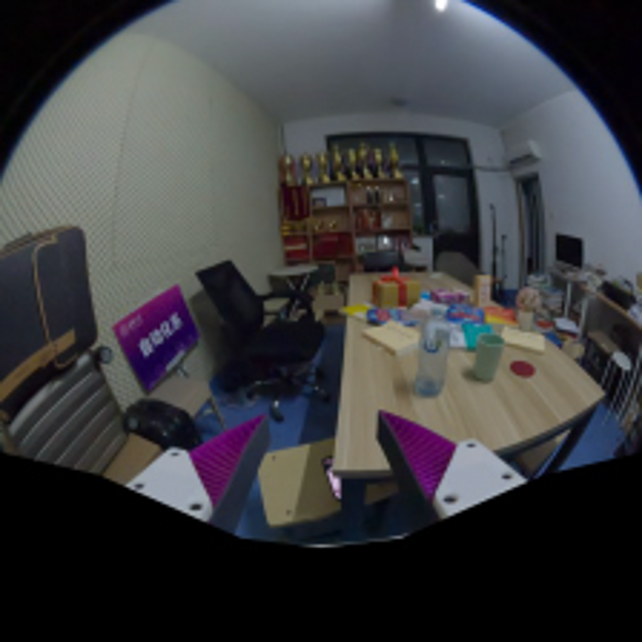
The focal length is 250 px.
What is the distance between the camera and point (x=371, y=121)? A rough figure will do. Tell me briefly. About 3.0 m.
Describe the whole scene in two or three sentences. This is a wide, fisheye view of an indoor room with a cluttered light-wood table, an office chair and a blue floor. Shelves along the back wall hold a row of gold trophies, with dark windows beside them. Two gripper fingers with purple ridged surfaces reach in from the bottom of the view.
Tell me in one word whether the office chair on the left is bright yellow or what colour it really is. Black
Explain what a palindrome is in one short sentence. A palindrome is a word or phrase that reads the same forwards and backwards.
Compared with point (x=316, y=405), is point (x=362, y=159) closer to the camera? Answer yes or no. no
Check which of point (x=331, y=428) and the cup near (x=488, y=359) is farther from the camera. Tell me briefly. Farther: point (x=331, y=428)
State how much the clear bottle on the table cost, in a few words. Can't tell from the photo.
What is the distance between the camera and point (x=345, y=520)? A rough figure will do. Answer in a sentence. I'd estimate 0.5 m.
